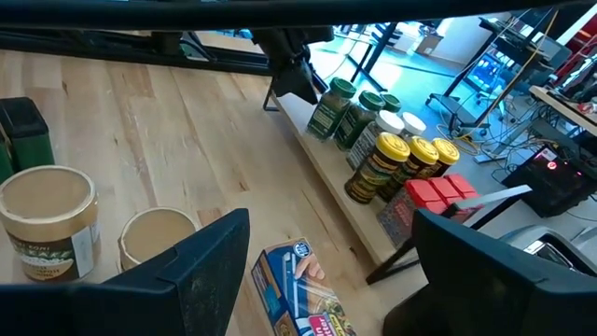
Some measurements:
Viewing this photo on a small screen that starts at the top and scrolls down, which of the tan-lidded jar at (160, 225) or the green-lidded spice jar at (334, 102) comes into view first?
=> The green-lidded spice jar
If the robot pushed the tan-lidded jar at (160, 225) sideways toward the green-lidded spice jar at (334, 102), would it push to the right or left, as seen by the camera?
=> Right
If the arm slides the green lid at (340, 85) to the left in the image, does that move it away from or toward the tan-lidded jar at (160, 225)?
=> Toward
In OpenGL-style texture coordinates with v = 0 at the bottom of the image, which has the greater v, the tan-lidded jar at (160, 225) or the green lid at (340, 85)?
=> The green lid
